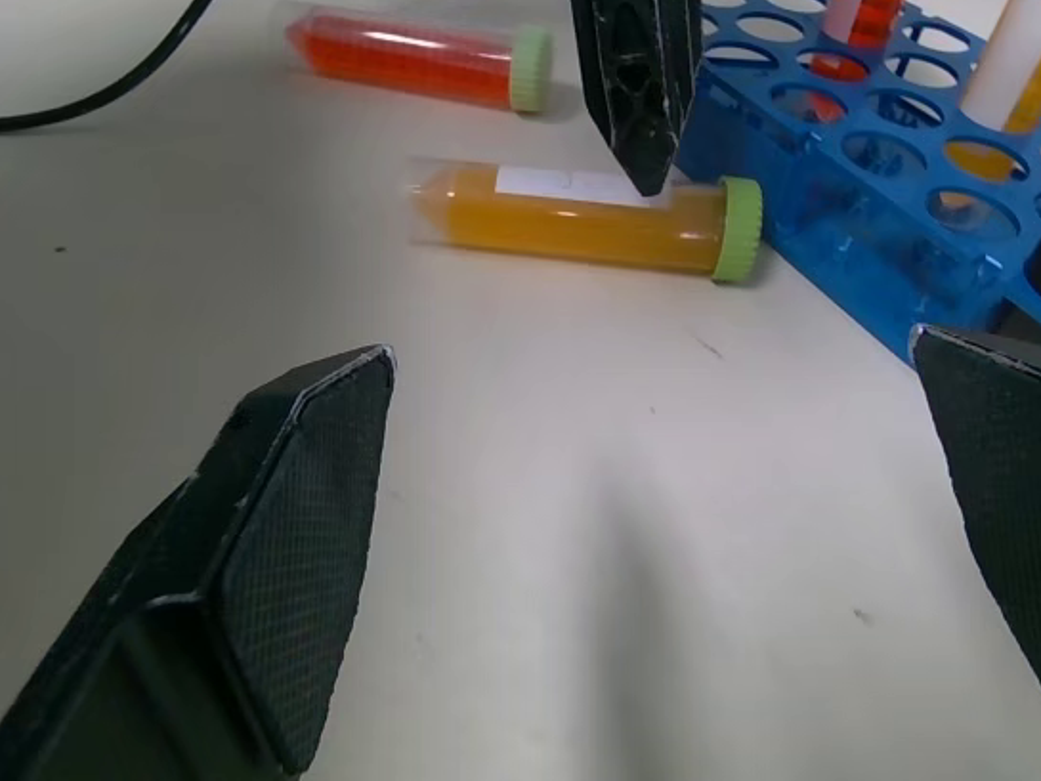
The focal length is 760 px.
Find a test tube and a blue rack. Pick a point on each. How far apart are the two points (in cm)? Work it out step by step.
Test tube: at (480, 207), depth ~ 24.2 cm
Blue rack: at (913, 241), depth ~ 22.8 cm
Difference in the image plane ~ 13.3 cm
Depth difference = 24.2 - 22.8 = 1.4 cm
Distance = sqrt(difference in the image plane**2 + depth difference**2) = sqrt(13.3**2 + 1.4**2) = 13.4 cm
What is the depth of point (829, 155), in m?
0.241
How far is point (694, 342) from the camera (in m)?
0.239
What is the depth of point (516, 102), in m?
0.314
